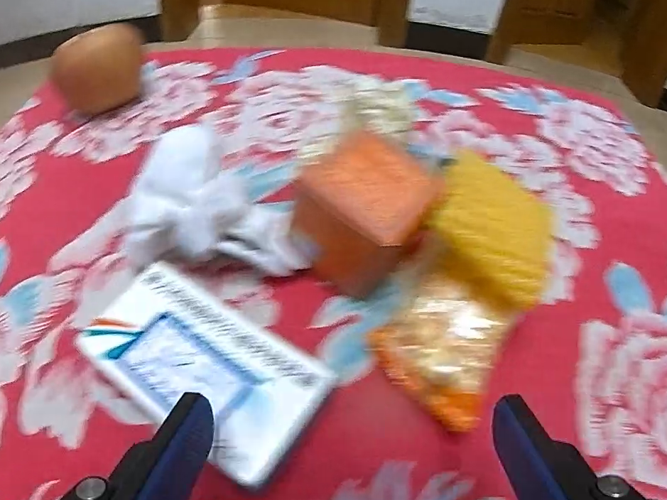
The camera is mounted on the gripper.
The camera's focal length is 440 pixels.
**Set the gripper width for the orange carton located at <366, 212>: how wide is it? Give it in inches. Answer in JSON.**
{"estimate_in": 2.0}

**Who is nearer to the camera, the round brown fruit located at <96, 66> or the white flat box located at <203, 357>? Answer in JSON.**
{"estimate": "white flat box"}

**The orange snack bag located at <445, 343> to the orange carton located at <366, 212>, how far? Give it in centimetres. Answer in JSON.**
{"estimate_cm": 5.7}

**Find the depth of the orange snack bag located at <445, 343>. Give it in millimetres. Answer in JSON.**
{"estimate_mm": 161}

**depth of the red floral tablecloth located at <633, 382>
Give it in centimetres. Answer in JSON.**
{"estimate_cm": 17.8}

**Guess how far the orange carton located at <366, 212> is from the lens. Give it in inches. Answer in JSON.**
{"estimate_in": 6.1}

